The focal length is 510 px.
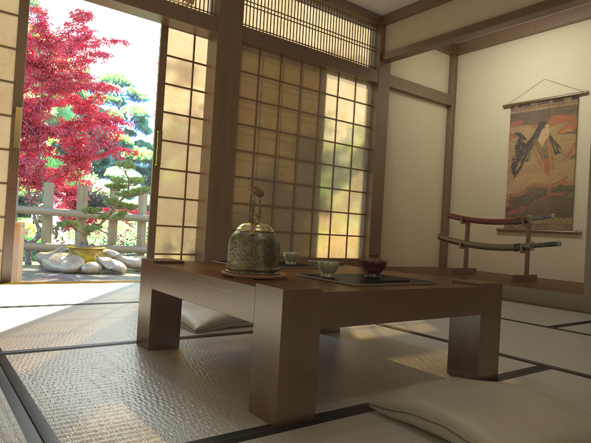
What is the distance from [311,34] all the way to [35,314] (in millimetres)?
3947

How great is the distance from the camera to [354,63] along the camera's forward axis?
5582 mm

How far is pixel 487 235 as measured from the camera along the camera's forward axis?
619cm

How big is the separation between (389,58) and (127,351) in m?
4.75

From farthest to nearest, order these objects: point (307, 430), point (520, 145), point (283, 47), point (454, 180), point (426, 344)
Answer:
point (454, 180) > point (520, 145) > point (283, 47) > point (426, 344) > point (307, 430)

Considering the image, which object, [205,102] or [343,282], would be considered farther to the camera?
[205,102]

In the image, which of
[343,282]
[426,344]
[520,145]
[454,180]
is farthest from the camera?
[454,180]

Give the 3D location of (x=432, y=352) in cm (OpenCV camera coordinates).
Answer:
(60, 57, 224)

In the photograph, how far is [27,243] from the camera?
611 cm

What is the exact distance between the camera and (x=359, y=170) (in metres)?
5.77

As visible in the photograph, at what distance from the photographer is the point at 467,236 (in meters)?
5.56

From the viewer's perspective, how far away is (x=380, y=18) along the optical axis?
580 centimetres

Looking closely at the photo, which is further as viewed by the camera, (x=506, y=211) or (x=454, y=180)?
(x=454, y=180)

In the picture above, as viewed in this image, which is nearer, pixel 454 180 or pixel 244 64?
pixel 244 64

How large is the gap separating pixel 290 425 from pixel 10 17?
381 cm

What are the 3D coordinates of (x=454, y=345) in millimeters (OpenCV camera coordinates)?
(589, 460, 1895)

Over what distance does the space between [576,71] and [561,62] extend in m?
0.21

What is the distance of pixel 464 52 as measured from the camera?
655cm

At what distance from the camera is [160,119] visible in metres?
4.47

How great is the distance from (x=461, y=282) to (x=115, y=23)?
1029cm

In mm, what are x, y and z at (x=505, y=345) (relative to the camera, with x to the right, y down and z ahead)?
(1017, 603, 2481)

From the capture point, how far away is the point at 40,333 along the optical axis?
2.17 metres

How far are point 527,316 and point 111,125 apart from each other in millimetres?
6577
